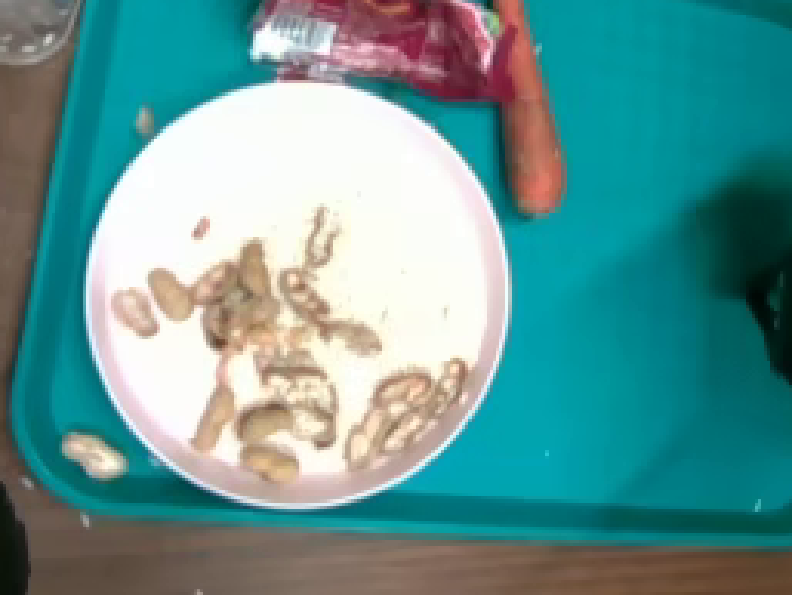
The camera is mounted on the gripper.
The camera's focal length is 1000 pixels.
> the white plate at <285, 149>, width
around 7.3in
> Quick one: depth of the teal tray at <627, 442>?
around 19.9in
